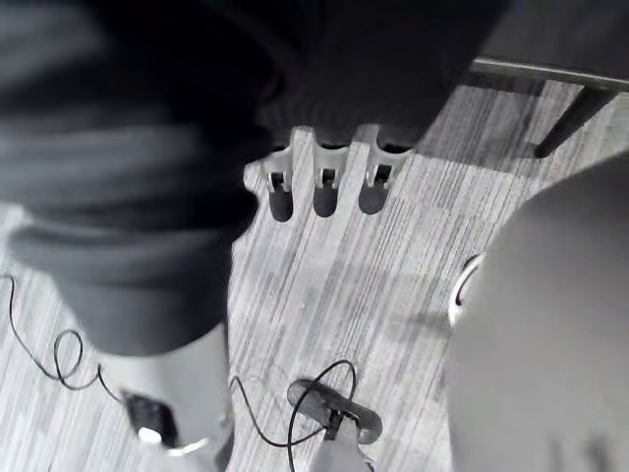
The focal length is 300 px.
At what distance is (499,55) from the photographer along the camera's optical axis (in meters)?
0.289

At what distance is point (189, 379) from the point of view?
0.066 metres

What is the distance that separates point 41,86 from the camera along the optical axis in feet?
0.157

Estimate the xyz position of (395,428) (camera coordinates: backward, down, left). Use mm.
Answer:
(-564, 343, -169)

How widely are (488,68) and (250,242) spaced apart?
1.815 feet

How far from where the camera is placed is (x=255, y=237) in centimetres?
71.6

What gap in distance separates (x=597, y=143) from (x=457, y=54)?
2.245 feet

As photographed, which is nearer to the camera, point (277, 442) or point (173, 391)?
point (173, 391)

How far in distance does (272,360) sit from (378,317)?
0.253m

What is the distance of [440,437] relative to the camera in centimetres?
53.6

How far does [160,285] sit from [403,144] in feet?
0.308

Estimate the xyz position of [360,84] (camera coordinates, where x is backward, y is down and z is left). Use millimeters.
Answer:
(-69, -38, -12)

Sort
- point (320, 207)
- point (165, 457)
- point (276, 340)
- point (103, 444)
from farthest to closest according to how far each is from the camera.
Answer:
point (103, 444) > point (276, 340) > point (320, 207) > point (165, 457)

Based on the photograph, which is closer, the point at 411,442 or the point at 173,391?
the point at 173,391

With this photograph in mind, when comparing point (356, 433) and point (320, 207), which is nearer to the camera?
point (320, 207)

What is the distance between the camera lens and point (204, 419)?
75 mm

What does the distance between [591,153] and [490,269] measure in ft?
1.925

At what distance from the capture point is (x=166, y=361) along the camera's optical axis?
0.062 metres

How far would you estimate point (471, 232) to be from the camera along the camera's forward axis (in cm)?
56.7

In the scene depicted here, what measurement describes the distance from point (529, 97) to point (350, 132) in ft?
2.233

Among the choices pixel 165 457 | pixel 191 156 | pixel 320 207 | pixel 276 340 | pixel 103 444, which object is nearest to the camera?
pixel 191 156

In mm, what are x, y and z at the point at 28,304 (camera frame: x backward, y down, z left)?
(-920, 178, 868)

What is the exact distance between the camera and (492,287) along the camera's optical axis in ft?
0.490
